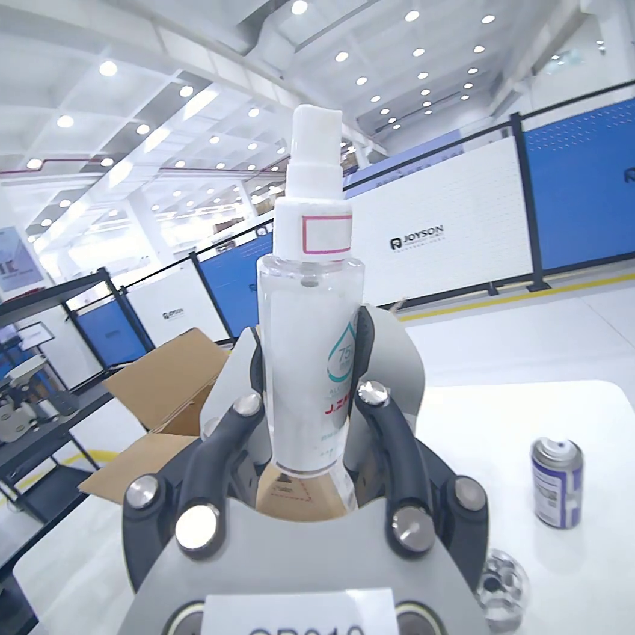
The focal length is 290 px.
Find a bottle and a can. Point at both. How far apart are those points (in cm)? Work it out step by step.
Bottle: pixel (310, 278), depth ≈ 9.0 cm
Can: pixel (556, 462), depth ≈ 25.2 cm
Gap in the image plane ≈ 26.5 cm
Depth gap = 25.2 − 9.0 = 16.2 cm
Straight-line distance = √(gap in the image plane² + depth gap²) = √(26.5² + 16.2²) = 31.1 cm
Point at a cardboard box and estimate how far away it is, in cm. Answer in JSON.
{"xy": [166, 386], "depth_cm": 51.4}
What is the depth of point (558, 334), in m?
1.438
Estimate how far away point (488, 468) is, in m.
0.363
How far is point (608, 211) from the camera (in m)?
1.768
